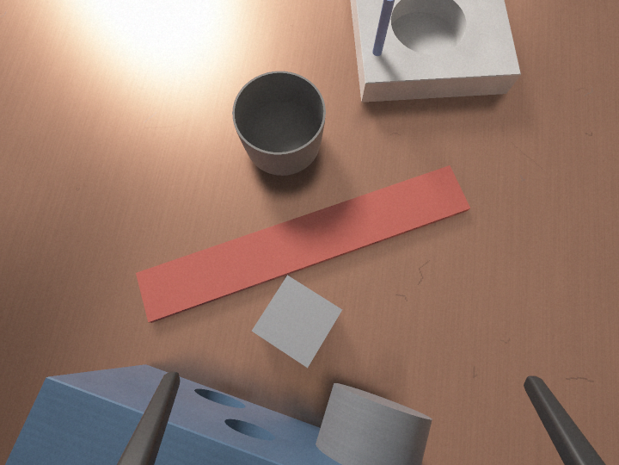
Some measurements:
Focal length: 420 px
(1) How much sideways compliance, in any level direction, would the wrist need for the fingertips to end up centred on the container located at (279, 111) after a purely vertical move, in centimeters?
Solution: 13.3
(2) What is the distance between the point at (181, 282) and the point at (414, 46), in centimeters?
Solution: 20.6
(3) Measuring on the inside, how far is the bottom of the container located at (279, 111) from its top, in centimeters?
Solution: 2.6
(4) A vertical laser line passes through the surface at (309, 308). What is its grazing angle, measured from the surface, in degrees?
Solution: 90
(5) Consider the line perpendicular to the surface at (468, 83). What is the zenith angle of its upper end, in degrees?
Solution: 90
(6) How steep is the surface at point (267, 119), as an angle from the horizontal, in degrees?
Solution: 0
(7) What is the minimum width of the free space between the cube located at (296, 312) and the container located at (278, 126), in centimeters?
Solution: 6.3
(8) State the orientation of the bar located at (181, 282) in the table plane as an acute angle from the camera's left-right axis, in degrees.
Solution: 20
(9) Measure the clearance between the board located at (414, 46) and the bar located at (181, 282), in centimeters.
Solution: 4.8
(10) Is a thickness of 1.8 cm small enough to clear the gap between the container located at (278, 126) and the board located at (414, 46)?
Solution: yes
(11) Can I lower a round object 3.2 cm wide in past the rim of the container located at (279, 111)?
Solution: yes
